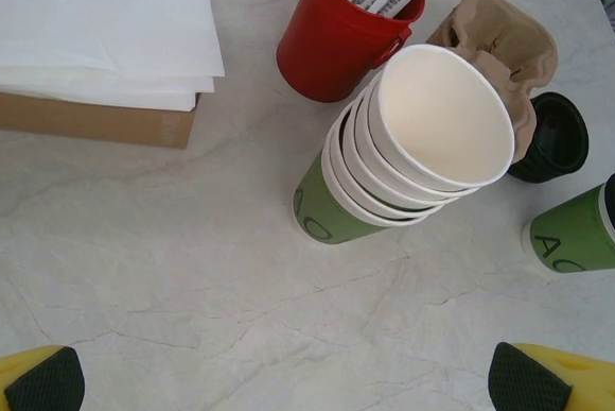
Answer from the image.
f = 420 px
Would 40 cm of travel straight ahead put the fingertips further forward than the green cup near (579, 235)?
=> Yes.
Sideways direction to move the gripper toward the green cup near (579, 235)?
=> Right.
